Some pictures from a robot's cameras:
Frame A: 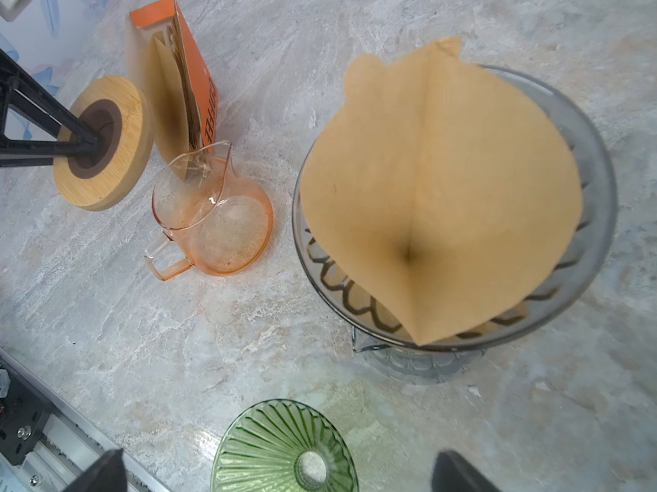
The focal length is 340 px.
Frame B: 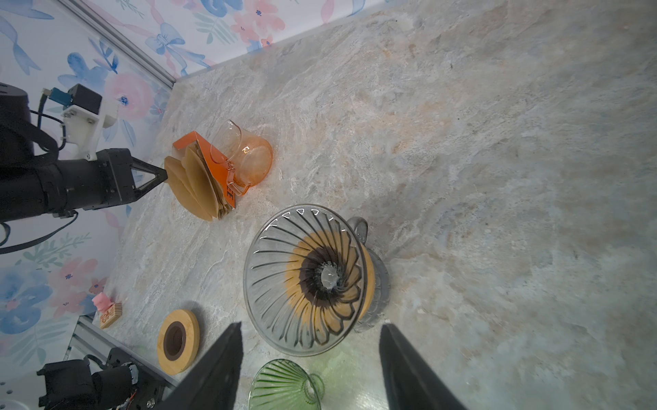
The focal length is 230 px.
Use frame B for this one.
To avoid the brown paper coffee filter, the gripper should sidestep right.
